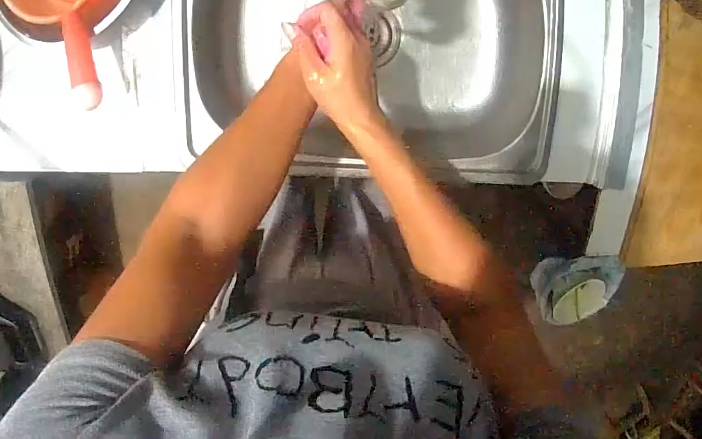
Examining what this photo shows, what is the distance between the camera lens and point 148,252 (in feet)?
0.956

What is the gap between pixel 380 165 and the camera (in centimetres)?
39.8

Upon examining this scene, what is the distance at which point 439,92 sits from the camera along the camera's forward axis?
2.209 feet

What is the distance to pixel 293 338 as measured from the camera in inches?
10.24

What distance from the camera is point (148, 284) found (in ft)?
0.869

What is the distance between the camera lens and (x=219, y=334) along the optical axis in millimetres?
251

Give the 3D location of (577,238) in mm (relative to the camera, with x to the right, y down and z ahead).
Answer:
(384, 38, 647)

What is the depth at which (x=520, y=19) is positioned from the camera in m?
0.607

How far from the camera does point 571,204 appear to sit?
2.052 feet

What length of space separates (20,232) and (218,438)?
3.318ft

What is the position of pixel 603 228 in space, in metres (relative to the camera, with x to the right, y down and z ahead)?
(0.433, 0.023, 0.637)

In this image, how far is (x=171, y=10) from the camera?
18.19 inches

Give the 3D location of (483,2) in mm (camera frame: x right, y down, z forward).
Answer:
(226, -334, 601)
